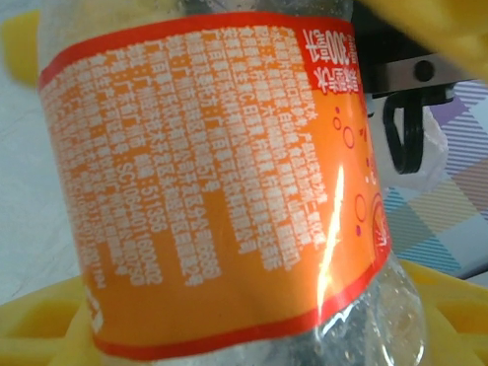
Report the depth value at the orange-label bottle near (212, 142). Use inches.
2.0 in.
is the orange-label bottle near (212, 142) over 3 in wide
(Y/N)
N.
